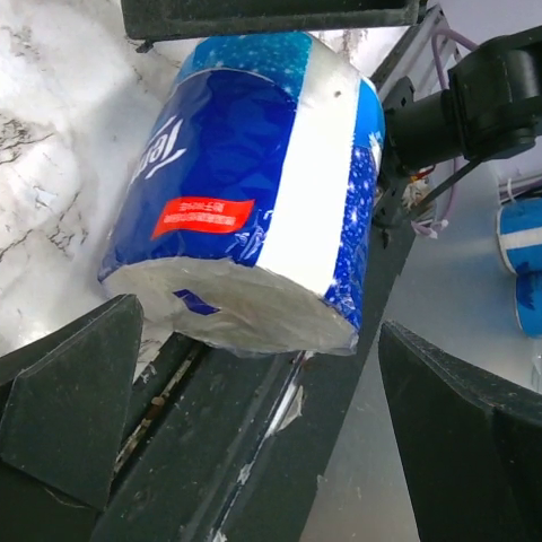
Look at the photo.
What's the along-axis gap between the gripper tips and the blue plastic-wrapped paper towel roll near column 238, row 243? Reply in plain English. Approx. 0.6 in.
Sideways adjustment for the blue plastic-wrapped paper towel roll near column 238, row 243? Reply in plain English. Just about 0.2 in left.
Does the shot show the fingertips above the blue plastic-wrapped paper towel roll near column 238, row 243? No.
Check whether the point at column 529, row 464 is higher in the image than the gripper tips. No.
